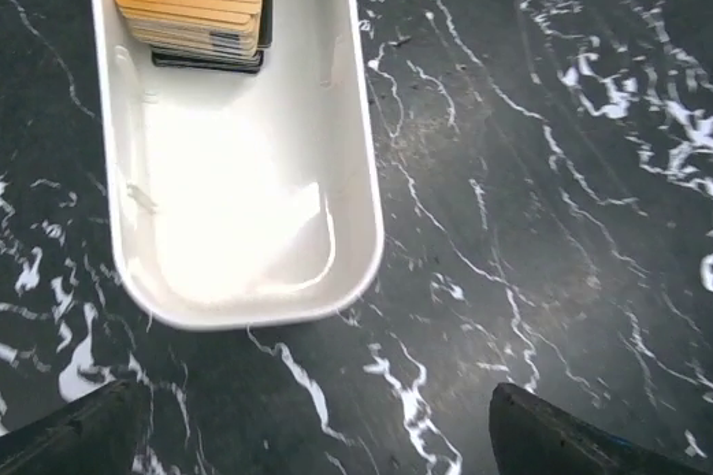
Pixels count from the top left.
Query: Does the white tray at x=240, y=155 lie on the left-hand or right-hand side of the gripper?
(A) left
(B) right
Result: A
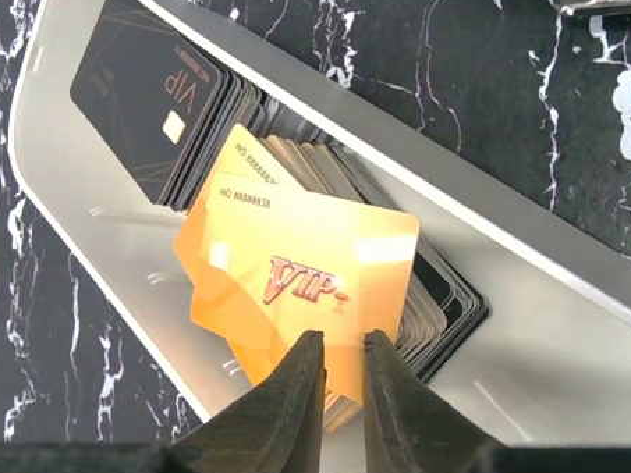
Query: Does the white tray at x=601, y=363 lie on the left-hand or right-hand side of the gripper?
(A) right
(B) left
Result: A
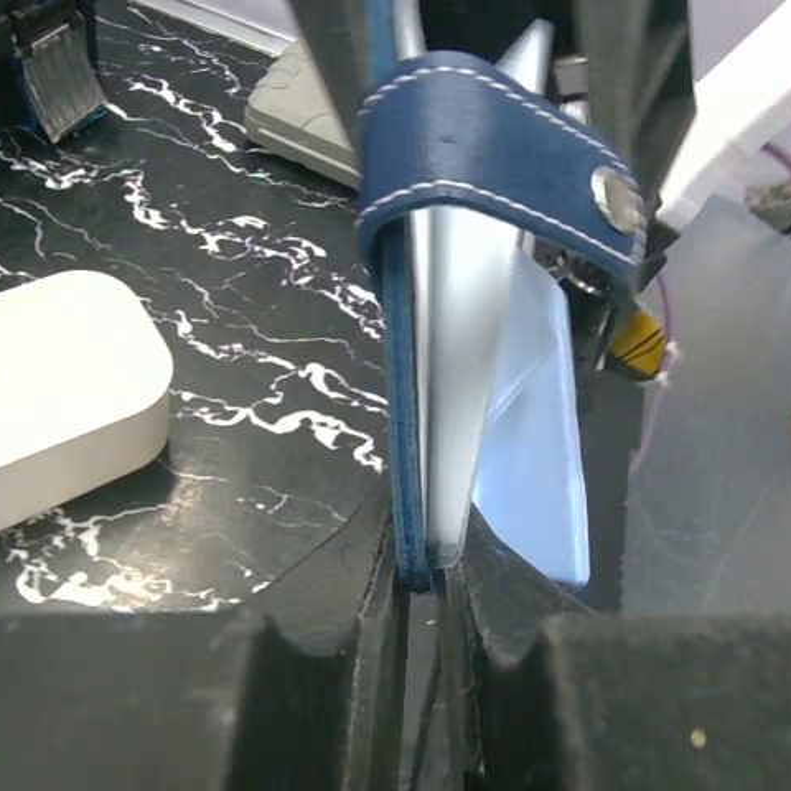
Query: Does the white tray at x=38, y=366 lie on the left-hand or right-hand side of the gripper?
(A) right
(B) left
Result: B
